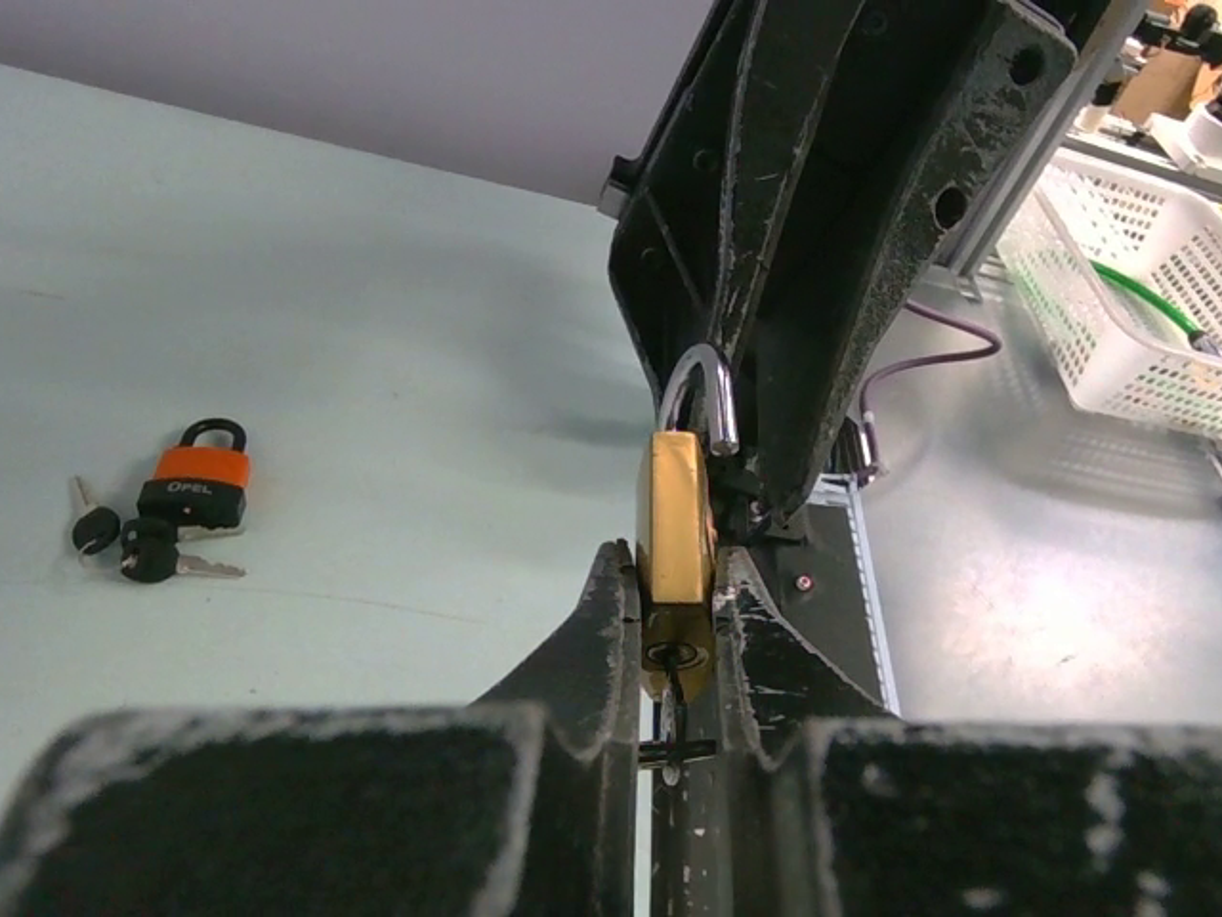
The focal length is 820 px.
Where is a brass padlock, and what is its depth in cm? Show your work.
Pixel: (671, 497)
Opposite edges: (638, 516), (712, 525)
Size in pixels = √((712 − 638)² + (525 − 516)²) = 75 px
Physical size ≈ 1.1 cm
Depth = focal length × physical size ÷ size in pixels = 820 × 1.1 ÷ 75 = 12.0 cm
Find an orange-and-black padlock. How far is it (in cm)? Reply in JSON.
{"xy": [193, 495], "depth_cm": 41.1}
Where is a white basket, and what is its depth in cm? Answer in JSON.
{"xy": [1110, 214], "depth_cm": 93.3}
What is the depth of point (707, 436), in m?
0.170
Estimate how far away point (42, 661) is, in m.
0.365
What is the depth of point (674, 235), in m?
0.200
